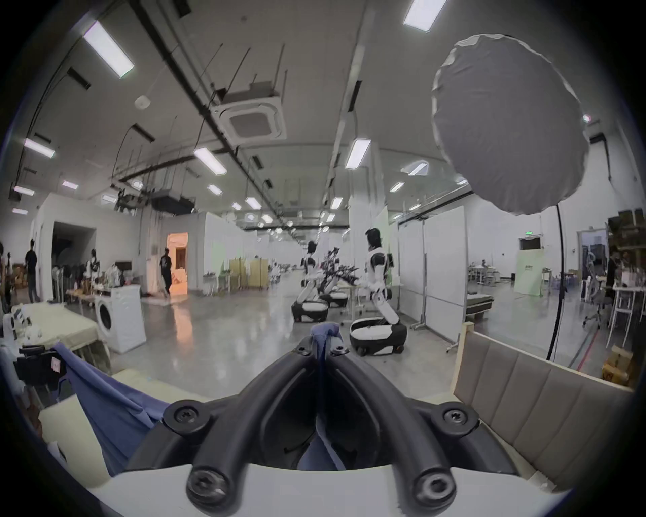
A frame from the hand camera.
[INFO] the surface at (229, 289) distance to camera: 686.3cm
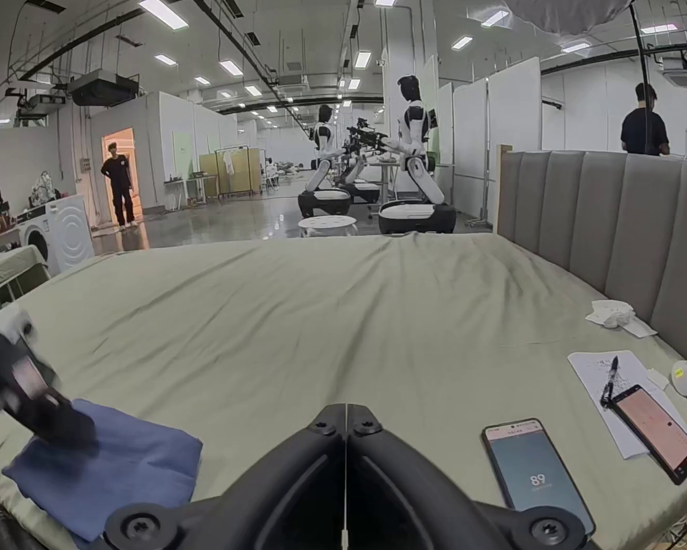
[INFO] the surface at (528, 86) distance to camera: 195.5cm
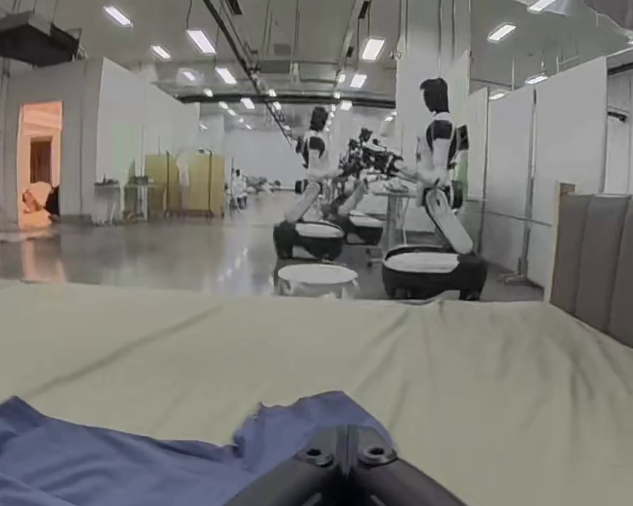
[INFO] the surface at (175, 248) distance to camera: 492.6cm
